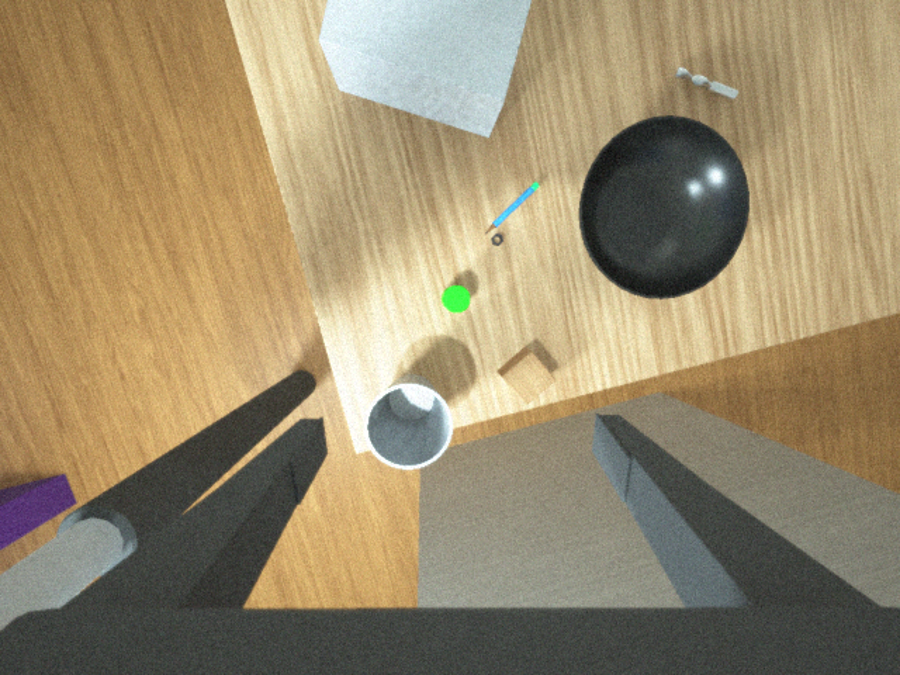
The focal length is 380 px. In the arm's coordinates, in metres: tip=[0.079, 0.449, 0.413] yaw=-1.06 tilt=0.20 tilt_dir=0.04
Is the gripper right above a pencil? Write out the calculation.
Pencil: pixel (513, 207)
Going straight down, the gripper lands at: (434, 336)
Offset right in the image ≈ 0.097 m
Offset up in the image ≈ 0.153 m
Image right, in the arm's axes = (cos(yaw), sin(yaw)) = (cos(-1.06), sin(-1.06)) = (0.489, -0.872)
Image up, in the arm's axes = (-sin(yaw), cos(yaw)) = (0.872, 0.489)
Move = offset right × image right + offset up × image up = 0.097 × (0.489, -0.872) + 0.153 × (0.872, 0.489) = (0.181, -0.010) m
Target = tip + move = (0.079, 0.449) + (0.181, -0.010) = (0.260, 0.439) m
Length of the move = √(0.181² + (-0.010)²) = 0.181 m
Lined up (within 0.02 m)? 0.181 ≥ 0.02, so no
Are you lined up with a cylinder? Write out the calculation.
Cylinder: pixel (456, 298)
Going straight down, the gripper lands at: (434, 336)
Offset right in the image ≈ 0.024 m
Offset up in the image ≈ 0.047 m
Image right, in the arm's axes = (cos(yaw), sin(yaw)) = (cos(-1.06), sin(-1.06)) = (0.489, -0.872)
Image up, in the arm's axes = (-sin(yaw), cos(yaw)) = (0.872, 0.489)
Move = offset right × image right + offset up × image up = 0.024 × (0.489, -0.872) + 0.047 × (0.872, 0.489) = (0.053, 0.002) m
Target = tip + move = (0.079, 0.449) + (0.053, 0.002) = (0.132, 0.451) m
Length of the move = √(0.053² + 0.002²) = 0.053 m
Lined up (within 0.02 m)? 0.053 ≥ 0.02, so no
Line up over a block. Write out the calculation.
Block: pixel (526, 376)
Going straight down, the gripper lands at: (434, 336)
Offset right in the image ≈ 0.106 m
Offset up in the image ≈ -0.046 m
Image right, in the arm's axes = (cos(yaw), sin(yaw)) = (cos(-1.06), sin(-1.06)) = (0.489, -0.872)
Image up, in the arm's axes = (-sin(yaw), cos(yaw)) = (0.872, 0.489)
Move = offset right × image right + offset up × image up = 0.106 × (0.489, -0.872) + (-0.046) × (0.872, 0.489) = (0.012, -0.115) m
Target = tip + move = (0.079, 0.449) + (0.012, -0.115) = (0.091, 0.334) m
Length of the move = √(0.012² + (-0.115)²) = 0.116 m
Lined up to begin with (within 0.02 m)? 0.116 ≥ 0.02, so no
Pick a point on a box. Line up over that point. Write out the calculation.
Box: pixel (426, 55)
Going straight down, the gripper lands at: (434, 336)
Offset right in the image ≈ -0.004 m
Offset up in the image ≈ 0.271 m
Image right, in the arm's axes = (cos(yaw), sin(yaw)) = (cos(-1.06), sin(-1.06)) = (0.489, -0.872)
Image up, in the arm's axes = (-sin(yaw), cos(yaw)) = (0.872, 0.489)
Move = offset right × image right + offset up × image up = -0.004 × (0.489, -0.872) + 0.271 × (0.872, 0.489) = (0.234, 0.136) m
Target = tip + move = (0.079, 0.449) + (0.234, 0.136) = (0.313, 0.585) m
Length of the move = √(0.234² + 0.136²) = 0.271 m
Lined up to begin with (within 0.02 m)? 0.271 ≥ 0.02, so no
